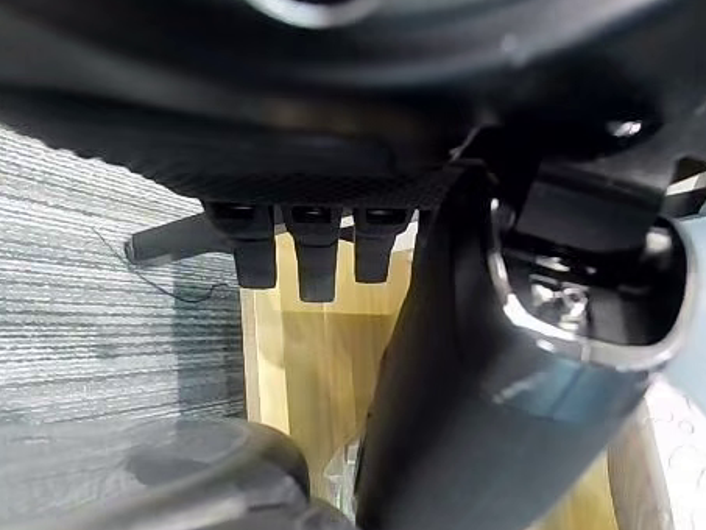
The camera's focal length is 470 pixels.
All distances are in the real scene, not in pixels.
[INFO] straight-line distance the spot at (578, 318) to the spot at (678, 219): 49 centimetres
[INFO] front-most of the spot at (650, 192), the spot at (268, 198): the spot at (650, 192)
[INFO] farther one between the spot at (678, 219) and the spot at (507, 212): the spot at (678, 219)
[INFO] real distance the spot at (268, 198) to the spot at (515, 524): 7 centimetres
